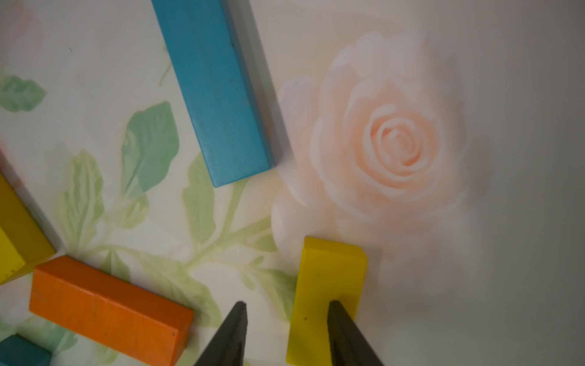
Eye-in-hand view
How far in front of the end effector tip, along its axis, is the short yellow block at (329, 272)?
0.007 m.
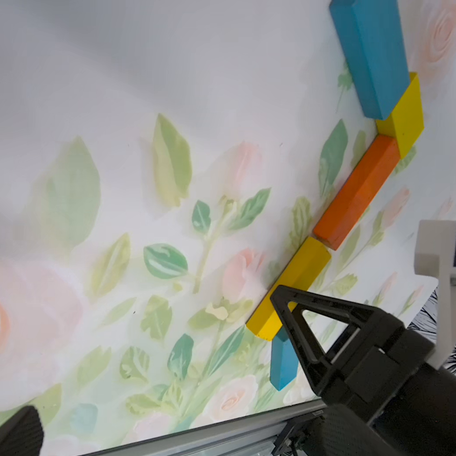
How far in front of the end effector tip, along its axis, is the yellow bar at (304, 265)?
0.147 m.
